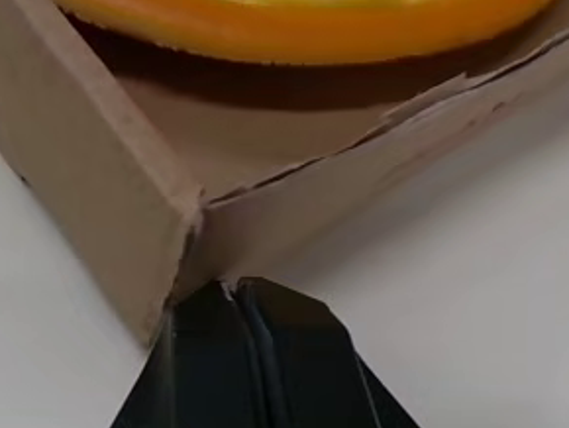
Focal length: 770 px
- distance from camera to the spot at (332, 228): 129 mm.
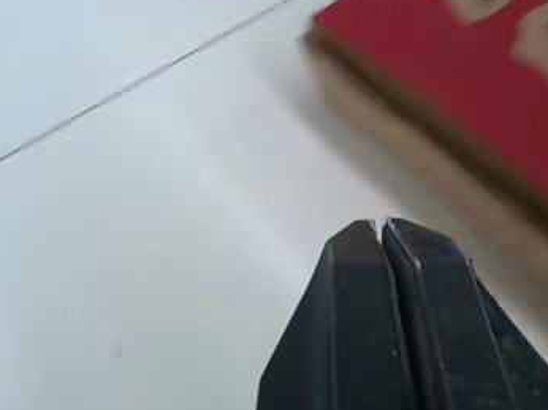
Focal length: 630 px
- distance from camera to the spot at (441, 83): 167 mm.
